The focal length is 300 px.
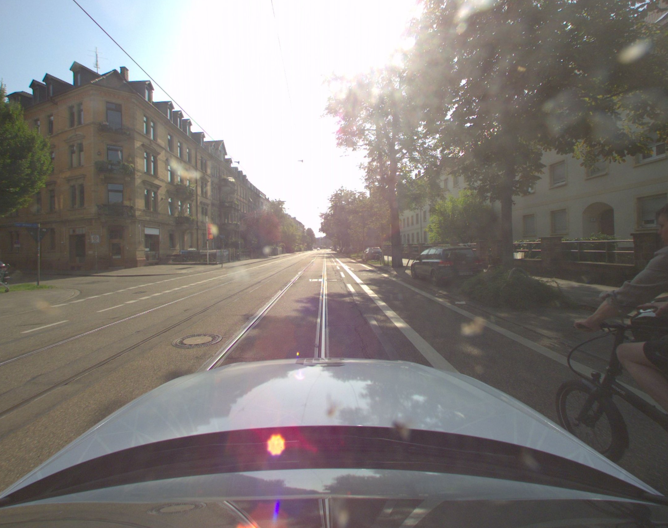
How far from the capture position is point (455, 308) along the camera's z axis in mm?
8199

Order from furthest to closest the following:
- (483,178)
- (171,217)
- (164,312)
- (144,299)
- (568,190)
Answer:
(171,217) → (568,190) → (144,299) → (483,178) → (164,312)

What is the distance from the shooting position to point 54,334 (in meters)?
5.75

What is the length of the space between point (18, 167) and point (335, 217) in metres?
49.4

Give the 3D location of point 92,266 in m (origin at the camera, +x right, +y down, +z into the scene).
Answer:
(-20.23, 0.20, 23.76)

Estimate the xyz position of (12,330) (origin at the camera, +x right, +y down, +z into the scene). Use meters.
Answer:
(-7.06, 1.43, 6.20)

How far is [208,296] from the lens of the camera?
10133 mm

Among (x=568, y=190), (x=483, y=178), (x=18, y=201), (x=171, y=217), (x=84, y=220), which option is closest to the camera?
(x=483, y=178)

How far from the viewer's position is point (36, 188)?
39.3ft

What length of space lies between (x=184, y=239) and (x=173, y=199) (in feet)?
16.9

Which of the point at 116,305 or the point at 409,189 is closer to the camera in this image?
the point at 116,305

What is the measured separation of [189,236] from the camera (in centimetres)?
3730

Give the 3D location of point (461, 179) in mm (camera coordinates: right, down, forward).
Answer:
(3962, -2635, 9460)

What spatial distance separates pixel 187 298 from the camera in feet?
32.6

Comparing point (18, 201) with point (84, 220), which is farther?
point (84, 220)

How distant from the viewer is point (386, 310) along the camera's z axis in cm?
771

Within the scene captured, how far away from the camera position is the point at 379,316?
711cm

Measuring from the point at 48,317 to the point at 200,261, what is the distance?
27325 mm

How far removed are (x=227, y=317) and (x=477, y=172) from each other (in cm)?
760

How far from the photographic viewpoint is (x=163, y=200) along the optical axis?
3071 centimetres

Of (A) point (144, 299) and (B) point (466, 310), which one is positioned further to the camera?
(A) point (144, 299)

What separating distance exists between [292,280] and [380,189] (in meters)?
8.57

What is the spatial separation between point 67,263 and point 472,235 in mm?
35522
